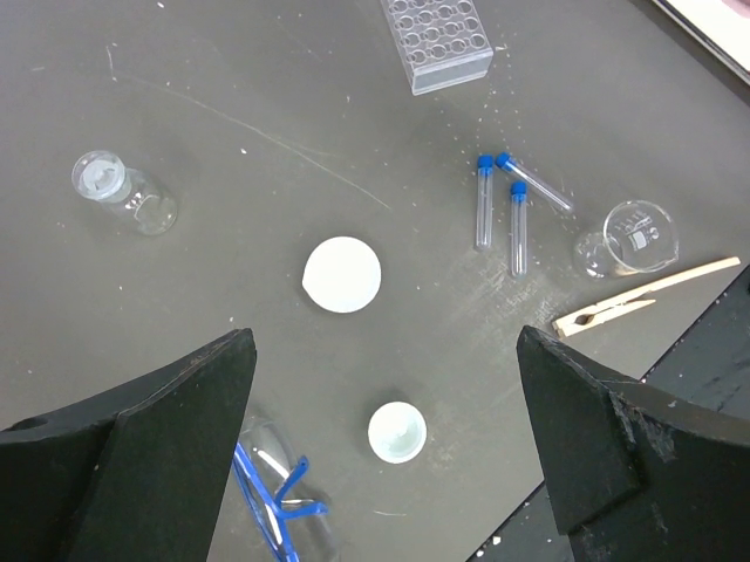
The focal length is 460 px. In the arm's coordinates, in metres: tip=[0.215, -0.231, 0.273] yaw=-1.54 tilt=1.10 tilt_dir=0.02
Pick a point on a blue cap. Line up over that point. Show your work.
Blue cap: at (504, 158)
Spot straight below the gripper: (386, 369)
Offset right in the picture: about 0.111 m
Offset up in the picture: about 0.191 m
Picture right, in the arm's axes = (cos(yaw), sin(yaw)) = (cos(-1.54), sin(-1.54)) = (0.031, -1.000)
Picture up, in the arm's axes = (-sin(yaw), cos(yaw)) = (1.000, 0.031)
Move = offset right * picture right + offset up * picture up = 0.111 * (0.031, -1.000) + 0.191 * (1.000, 0.031) = (0.194, -0.105) m
Goal = tip + move = (0.215, -0.231) + (0.194, -0.105) = (0.409, -0.336) m
Length of the move = sqrt(0.194^2 + (-0.105)^2) = 0.221 m
Lined up before the move (within 0.02 m)? 0.221 >= 0.02, so no
